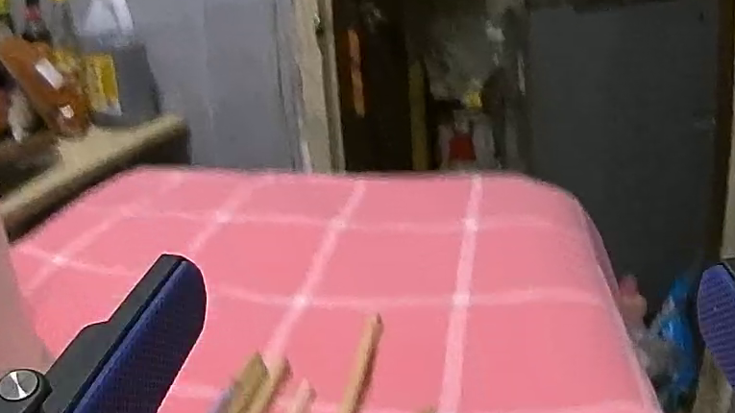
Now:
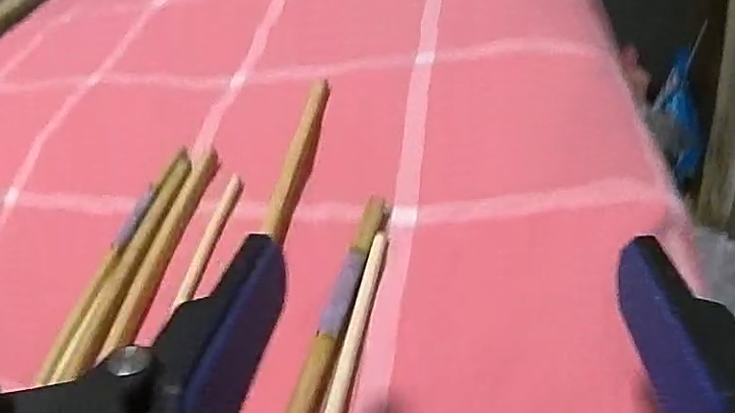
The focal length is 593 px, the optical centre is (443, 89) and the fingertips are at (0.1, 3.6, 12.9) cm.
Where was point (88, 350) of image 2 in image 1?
out of view
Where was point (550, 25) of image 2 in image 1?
[563, 277]
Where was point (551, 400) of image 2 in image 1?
out of view
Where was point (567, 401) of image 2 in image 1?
out of view
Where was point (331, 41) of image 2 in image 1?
[381, 277]
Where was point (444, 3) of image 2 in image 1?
[476, 253]
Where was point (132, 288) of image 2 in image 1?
out of view
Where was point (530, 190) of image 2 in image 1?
[547, 406]
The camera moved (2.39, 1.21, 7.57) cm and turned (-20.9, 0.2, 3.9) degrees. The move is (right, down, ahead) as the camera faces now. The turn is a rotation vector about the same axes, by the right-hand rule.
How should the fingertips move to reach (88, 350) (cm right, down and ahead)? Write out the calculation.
Match in image 1: out of view, so can't triangulate
Depth by eye ≈ 16.9 cm
Right of the camera ≈ -12.7 cm
Down from the camera ≈ 9.4 cm
From the fingertips = (right, down, depth) − fingertips = (-12.7, 9.4, 16.9) − (0.1, 3.6, 12.9) = (-12.8, 5.8, 4.0) cm
Is that point where the fingertips would close? no
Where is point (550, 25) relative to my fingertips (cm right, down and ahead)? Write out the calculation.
Match in image 1: (563, 277)
Lens distortion: too large to triangulate
Depth by eye ≈ 31.9 cm
Right of the camera = (x − centre x) × depth / focal length = (550 − 443) × 31.9 / 593 = 5.8 cm
Down from the camera = (y − centre y) × depth / focal length = (25 − 89) × 31.9 / 593 = -3.4 cm
From the fingertips = (right, down, depth) − fingertips = (5.8, -3.4, 31.9) − (0.1, 3.6, 12.9) = (5.7, -7.0, 19.0) cm
Is that point where the fingertips would close? no
